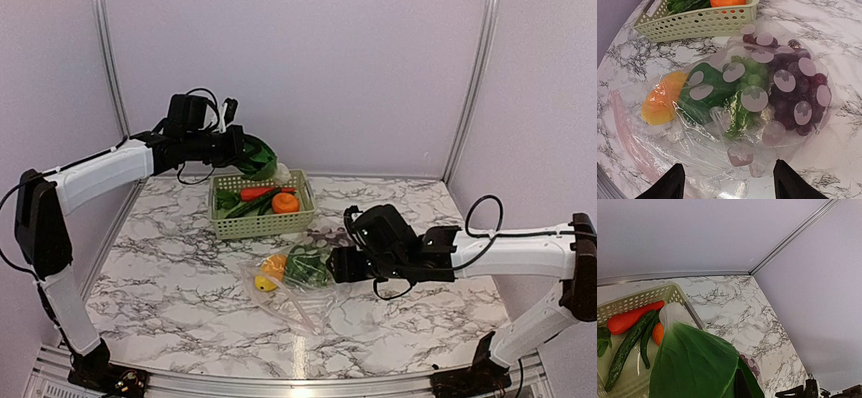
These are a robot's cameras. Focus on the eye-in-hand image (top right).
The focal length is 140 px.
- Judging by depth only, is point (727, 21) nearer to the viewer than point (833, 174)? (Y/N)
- N
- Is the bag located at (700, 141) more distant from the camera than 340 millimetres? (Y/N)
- N
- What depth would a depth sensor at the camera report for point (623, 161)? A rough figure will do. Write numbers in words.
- Two hundred fifty-one millimetres
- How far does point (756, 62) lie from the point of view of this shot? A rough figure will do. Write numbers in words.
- One hundred fifty-five millimetres
